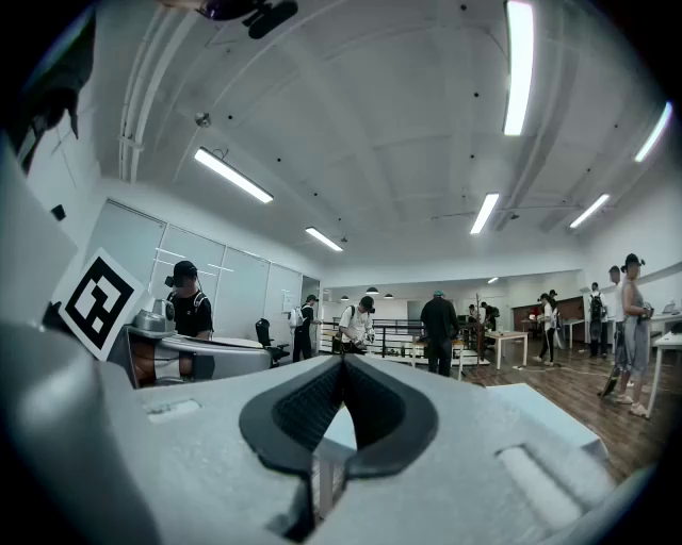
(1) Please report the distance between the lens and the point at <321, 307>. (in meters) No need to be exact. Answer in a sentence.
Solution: The estimated depth of the point at <321, 307> from the camera is 5.1 metres.
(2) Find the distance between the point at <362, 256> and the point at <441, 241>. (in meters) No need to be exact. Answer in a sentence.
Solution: Between the point at <362, 256> and the point at <441, 241>, the distance is 2.4 metres.
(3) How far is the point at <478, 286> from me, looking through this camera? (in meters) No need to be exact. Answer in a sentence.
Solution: Seen from the camera, the point at <478, 286> lies at a depth of 5.8 metres.
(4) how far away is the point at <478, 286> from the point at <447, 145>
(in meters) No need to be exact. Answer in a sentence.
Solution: A straight line from the point at <447, 145> to the point at <478, 286> would be 6.3 metres long.
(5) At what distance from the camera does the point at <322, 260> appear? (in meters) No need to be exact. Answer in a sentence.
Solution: The z-distance from the camera to the point at <322, 260> is 5.4 metres.
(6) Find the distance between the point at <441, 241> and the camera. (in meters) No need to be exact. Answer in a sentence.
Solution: The camera depth at the point at <441, 241> is 4.0 metres.
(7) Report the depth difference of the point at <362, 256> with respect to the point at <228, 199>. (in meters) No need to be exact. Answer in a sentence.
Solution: Relative to the point at <228, 199>, the point at <362, 256> is further back by 2.3 metres.
